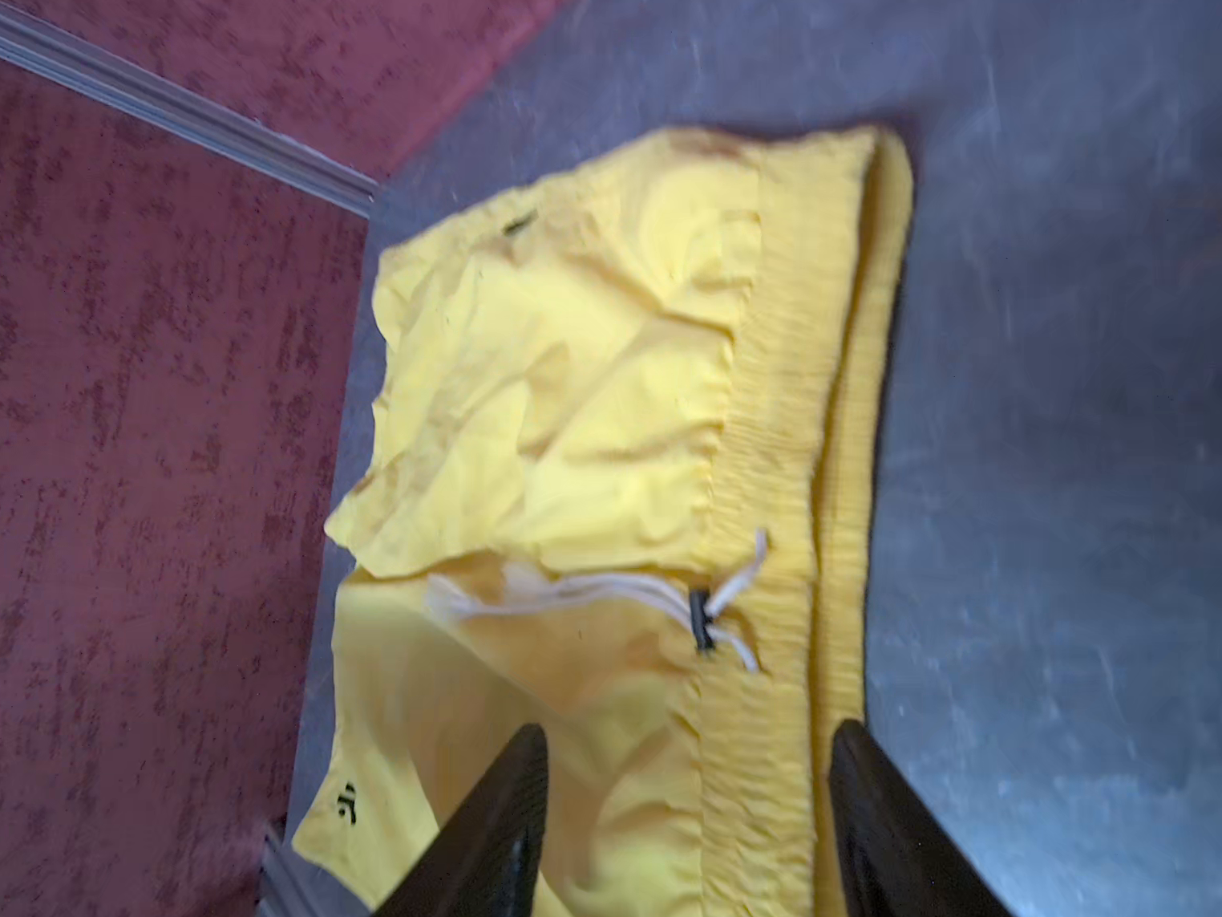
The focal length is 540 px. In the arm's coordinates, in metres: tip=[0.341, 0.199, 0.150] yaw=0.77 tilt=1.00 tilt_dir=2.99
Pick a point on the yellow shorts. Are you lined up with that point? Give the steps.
Yellow shorts: pixel (634, 326)
Where the gripper would land if it went straight down: (934, 679)
Error right in the picture ≈ -0.133 m
Error up in the picture ≈ 0.162 m
Picture right, in the arm's axes = (cos(yaw), sin(yaw)) = (cos(0.77), sin(0.77)) = (0.718, 0.696)
Picture up, in the arm's axes = (-sin(yaw), cos(yaw)) = (-0.696, 0.718)
Move = error right × picture right + error up × picture up = -0.133 × (0.718, 0.696) + 0.162 × (-0.696, 0.718) = (-0.208, 0.024) m
New position = tip + move = (0.341, 0.199) + (-0.208, 0.024) = (0.133, 0.223) m
Distance to move = √((-0.208)² + 0.024²) = 0.209 m
Lined up (within 0.02 m)? 0.209 ≥ 0.02, so no
